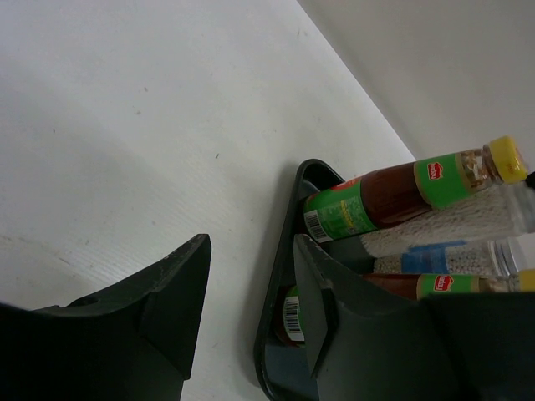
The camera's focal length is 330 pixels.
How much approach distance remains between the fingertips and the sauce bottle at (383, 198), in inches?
approx. 3.6 inches
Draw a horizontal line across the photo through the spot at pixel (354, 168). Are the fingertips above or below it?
below
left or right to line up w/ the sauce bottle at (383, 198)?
right
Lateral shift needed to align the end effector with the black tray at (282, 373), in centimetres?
right 2.3 centimetres
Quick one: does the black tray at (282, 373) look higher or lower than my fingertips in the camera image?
lower
